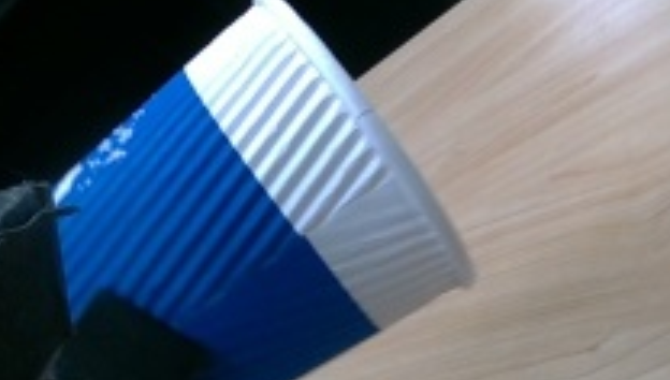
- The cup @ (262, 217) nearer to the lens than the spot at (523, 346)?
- yep
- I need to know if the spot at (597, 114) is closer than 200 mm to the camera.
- nope
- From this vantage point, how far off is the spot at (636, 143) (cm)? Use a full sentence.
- From the lens, the spot at (636, 143) is about 30.2 cm away.
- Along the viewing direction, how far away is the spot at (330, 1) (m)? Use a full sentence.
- The camera is separated from the spot at (330, 1) by 1.455 m.
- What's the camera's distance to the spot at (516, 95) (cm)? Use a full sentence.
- The spot at (516, 95) sits 40.9 cm from the camera.
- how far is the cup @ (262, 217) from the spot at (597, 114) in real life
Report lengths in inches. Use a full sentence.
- The distance of the spot at (597, 114) from the cup @ (262, 217) is about 10.1 in.
